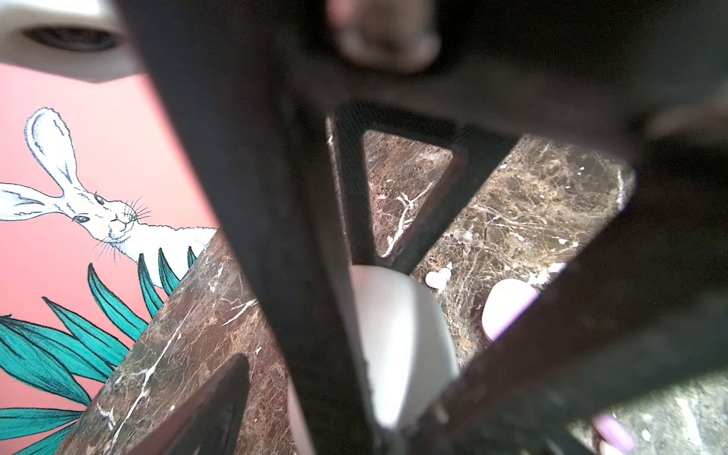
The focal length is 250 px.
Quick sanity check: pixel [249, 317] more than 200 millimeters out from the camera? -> yes
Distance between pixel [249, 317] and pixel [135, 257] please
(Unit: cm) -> 26.1 centimeters
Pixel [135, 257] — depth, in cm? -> 45.2 centimeters
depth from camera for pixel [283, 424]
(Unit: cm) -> 27.2 centimeters
